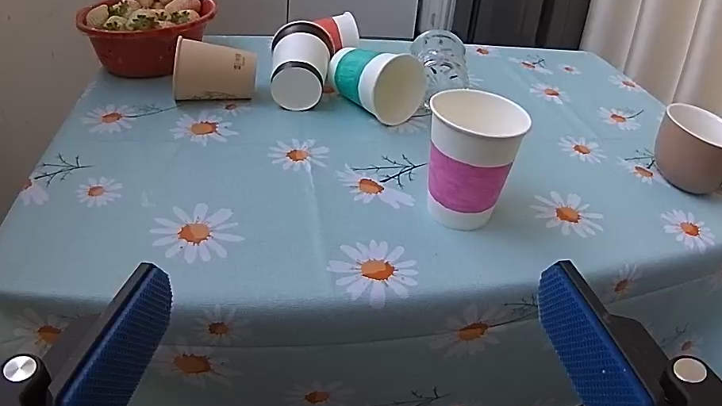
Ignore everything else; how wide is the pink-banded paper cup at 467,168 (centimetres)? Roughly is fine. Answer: 6
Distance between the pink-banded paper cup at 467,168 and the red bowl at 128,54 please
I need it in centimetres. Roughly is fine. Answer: 40
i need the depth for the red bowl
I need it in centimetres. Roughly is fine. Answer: 52
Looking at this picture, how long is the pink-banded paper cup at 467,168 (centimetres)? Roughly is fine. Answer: 11
